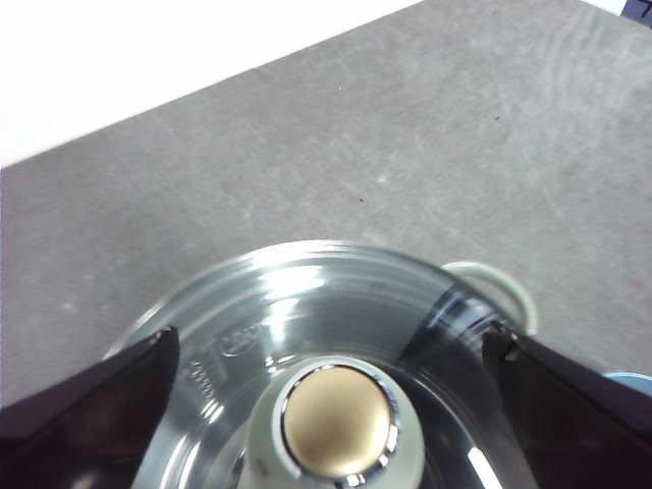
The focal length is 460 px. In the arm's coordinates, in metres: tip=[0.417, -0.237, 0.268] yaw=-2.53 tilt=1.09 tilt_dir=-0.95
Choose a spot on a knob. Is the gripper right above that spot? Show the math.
Knob: at (336, 422)
Where the gripper would land: (340, 435)
Error right in the image ≈ -0.001 m
Error up in the image ≈ 0.004 m
Image right, in the arm's axes = (cos(yaw), sin(yaw)) = (cos(-2.53), sin(-2.53)) = (-0.819, -0.574)
Image up, in the arm's axes = (-sin(yaw), cos(yaw)) = (0.574, -0.819)
Move = error right × image right + error up × image up = -0.001 × (-0.819, -0.574) + 0.004 × (0.574, -0.819) = (0.003, -0.003) m
Target = tip + move = (0.417, -0.237) + (0.003, -0.003) = (0.420, -0.240) m
Length of the move = √(0.003² + (-0.003)²) = 0.004 m
Lined up (within 0.02 m)? 0.004 < 0.02, so yes
